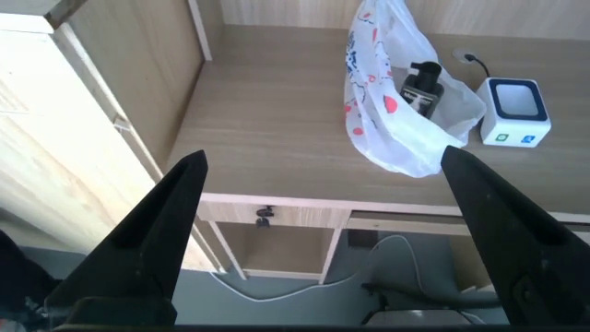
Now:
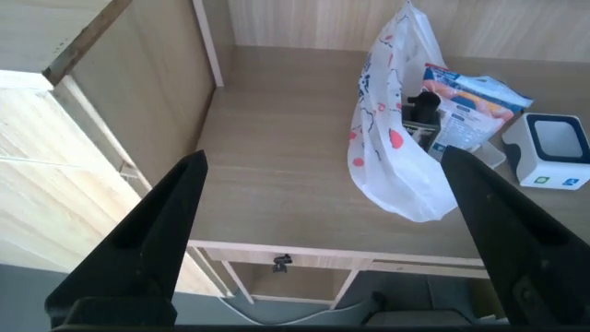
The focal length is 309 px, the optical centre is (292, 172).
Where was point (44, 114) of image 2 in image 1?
[45, 61]
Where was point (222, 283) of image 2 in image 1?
[214, 256]
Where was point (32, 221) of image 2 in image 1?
[32, 187]
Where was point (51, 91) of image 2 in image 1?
[51, 35]
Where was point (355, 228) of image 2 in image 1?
[331, 180]
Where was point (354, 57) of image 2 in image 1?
[337, 35]
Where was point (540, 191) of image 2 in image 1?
[502, 149]
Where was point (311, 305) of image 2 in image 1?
[301, 281]
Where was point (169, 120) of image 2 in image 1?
[159, 84]
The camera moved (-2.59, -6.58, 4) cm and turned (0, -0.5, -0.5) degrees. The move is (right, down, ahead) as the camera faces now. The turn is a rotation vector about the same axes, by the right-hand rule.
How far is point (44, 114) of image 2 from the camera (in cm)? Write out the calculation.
Match in image 1: (45, 61)
Lens distortion: small
With the camera's turn undone = (45, 61) rotated by (0, 0.5, 0.5) degrees = (50, 60)
Parallax in y = 60 - 114 = -54 px
Pixels from centre = 60 - 172 = -112 px
Depth = (focal length × move down - pixels from centre × move ahead) / parallax = (309 × (-6.58) - (-112) × 4) / (-54) = (-2033.22 - (-448)) / (-54) = -1585.22 / (-54) = 29.4 cm
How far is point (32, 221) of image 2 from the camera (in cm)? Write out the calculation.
Match in image 1: (32, 187)
Lens distortion: small
With the camera's turn undone = (32, 187) rotated by (0, 0.5, 0.5) degrees = (36, 185)
Parallax in y = 185 - 221 = -36 px
Pixels from centre = 185 - 172 = 13 px
Depth = (focal length × move down - pixels from centre × move ahead) / parallax = (309 × (-6.58) - 13 × 4) / (-36) = (-2033.22 - 52) / (-36) = -2085.22 / (-36) = 57.9 cm
